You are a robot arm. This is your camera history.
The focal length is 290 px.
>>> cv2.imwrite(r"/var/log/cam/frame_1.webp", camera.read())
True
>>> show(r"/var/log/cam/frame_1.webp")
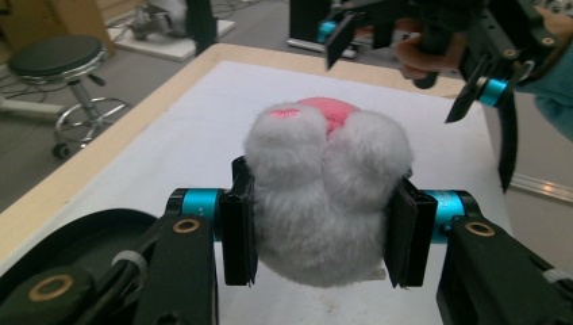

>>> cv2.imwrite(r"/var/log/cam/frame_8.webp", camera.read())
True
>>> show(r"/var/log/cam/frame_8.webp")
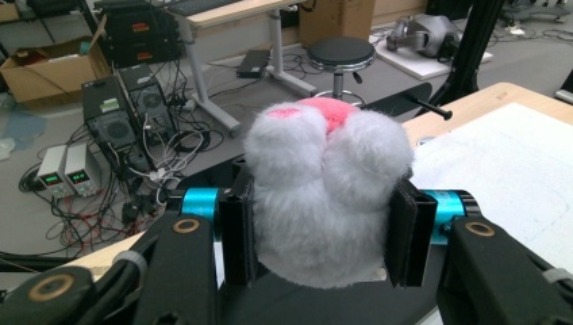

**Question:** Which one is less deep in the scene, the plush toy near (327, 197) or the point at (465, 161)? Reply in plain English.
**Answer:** Out of the plush toy near (327, 197) and the point at (465, 161), closest to the camera is the plush toy near (327, 197).

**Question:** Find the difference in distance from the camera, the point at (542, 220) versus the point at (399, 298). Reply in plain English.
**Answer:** From the camera, the point at (542, 220) is more distant than the point at (399, 298) by 6.8 cm.

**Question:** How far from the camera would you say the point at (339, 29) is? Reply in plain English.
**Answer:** The point at (339, 29) lies at roughly 212.2 cm from the camera.

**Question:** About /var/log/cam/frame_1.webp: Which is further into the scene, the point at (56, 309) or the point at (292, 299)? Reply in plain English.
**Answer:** From the camera's viewpoint, the farther of the point at (56, 309) and the point at (292, 299) is the point at (292, 299).

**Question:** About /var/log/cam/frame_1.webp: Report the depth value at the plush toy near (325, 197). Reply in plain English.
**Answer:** The camera is separated from the plush toy near (325, 197) by 8.3 cm.

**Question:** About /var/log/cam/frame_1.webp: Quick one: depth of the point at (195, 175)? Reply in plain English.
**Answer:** The depth of the point at (195, 175) is 38.5 cm.

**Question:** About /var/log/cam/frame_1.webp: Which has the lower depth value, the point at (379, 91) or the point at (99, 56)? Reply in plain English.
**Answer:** Of the point at (379, 91) and the point at (99, 56), the shallower in depth is the point at (379, 91).

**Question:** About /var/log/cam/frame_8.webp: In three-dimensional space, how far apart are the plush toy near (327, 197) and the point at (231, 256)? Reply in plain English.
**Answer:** Between the plush toy near (327, 197) and the point at (231, 256), the distance is 3.0 cm.

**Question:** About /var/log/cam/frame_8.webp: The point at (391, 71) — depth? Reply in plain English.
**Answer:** Looking through the camera, the point at (391, 71) is about 220.3 cm away.

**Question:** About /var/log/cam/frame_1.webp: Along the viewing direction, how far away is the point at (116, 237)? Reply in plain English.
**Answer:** The point at (116, 237) appears at a camera distance of 31.5 cm.

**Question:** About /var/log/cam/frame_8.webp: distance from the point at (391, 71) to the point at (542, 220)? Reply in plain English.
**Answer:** The segment joining the point at (391, 71) and the point at (542, 220) has a length of 202.2 cm.

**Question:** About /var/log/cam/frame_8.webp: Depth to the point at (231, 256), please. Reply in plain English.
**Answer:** The camera sees the point at (231, 256) at a depth of 7.8 cm.

